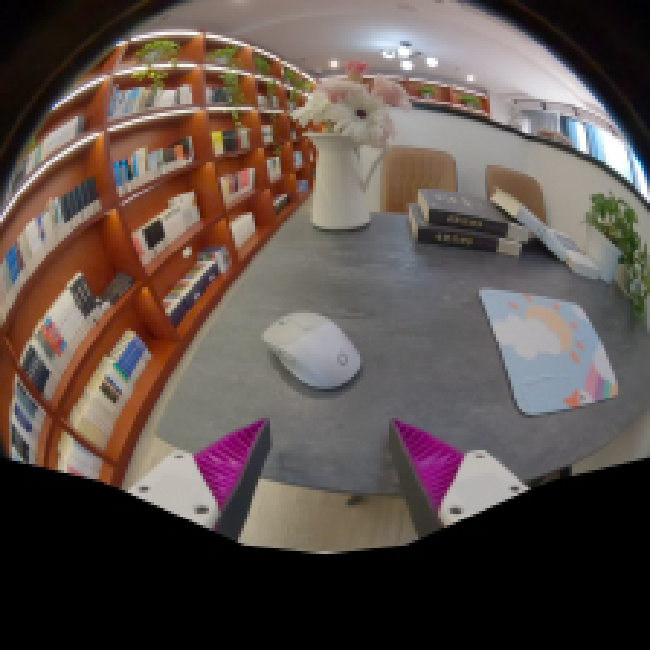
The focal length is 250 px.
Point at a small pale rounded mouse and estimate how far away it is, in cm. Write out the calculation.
Pixel: (311, 349)
Endpoints: (289, 371), (337, 328)
Apparent span = √((337 − 289)² + (371 − 328)²) = 64 px
Actual span ≈ 6.0 cm
Depth = focal length × actual span ÷ apparent span = 250 × 6.0 ÷ 64 = 23.4 cm
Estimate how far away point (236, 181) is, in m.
1.819
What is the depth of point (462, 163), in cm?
107.2
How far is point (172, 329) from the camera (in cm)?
123.2
